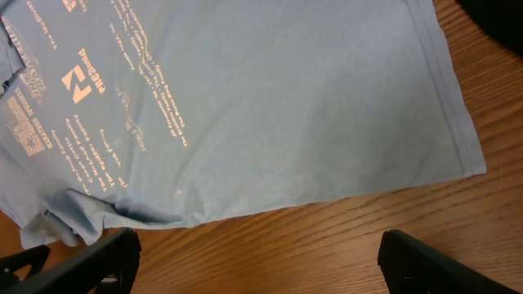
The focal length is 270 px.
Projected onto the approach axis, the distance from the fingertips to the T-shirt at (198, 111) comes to 203 millimetres.
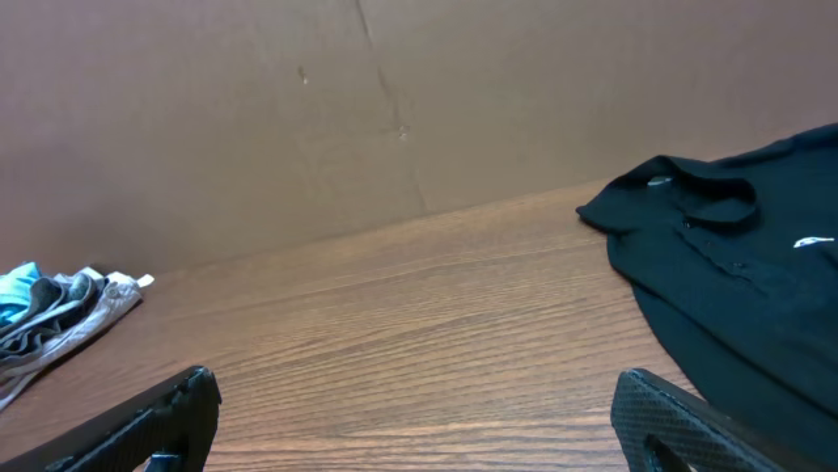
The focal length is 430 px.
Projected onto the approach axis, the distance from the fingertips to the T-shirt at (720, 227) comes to 279 millimetres.
